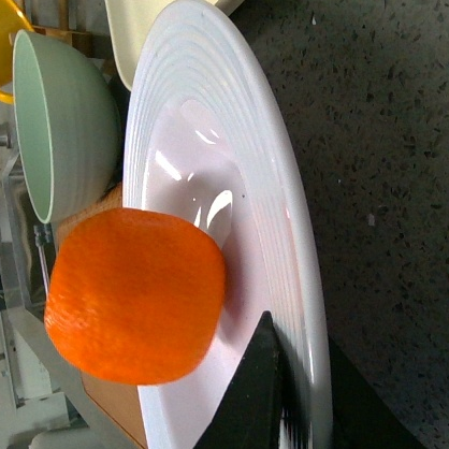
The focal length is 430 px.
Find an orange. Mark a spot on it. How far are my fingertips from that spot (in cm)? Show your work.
Where the fingertips would meet: at (274, 323), depth ≈ 10.0 cm
Orange: at (136, 292), depth ≈ 14.3 cm
Forward = object depth − fingertip depth = 14.3 − 10.0 = 4.3 cm
Right of the fingertips ≈ -4.3 cm
Down from the fingertips ≈ -0.1 cm
Distance = √(forward² + right² + down²) = √(4.3² + (-4.3)² + (-0.1)²) = 6.1 cm
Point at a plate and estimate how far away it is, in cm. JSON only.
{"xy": [211, 160], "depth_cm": 17.4}
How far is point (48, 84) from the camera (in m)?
0.259
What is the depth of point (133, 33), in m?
0.258
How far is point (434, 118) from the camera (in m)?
0.114
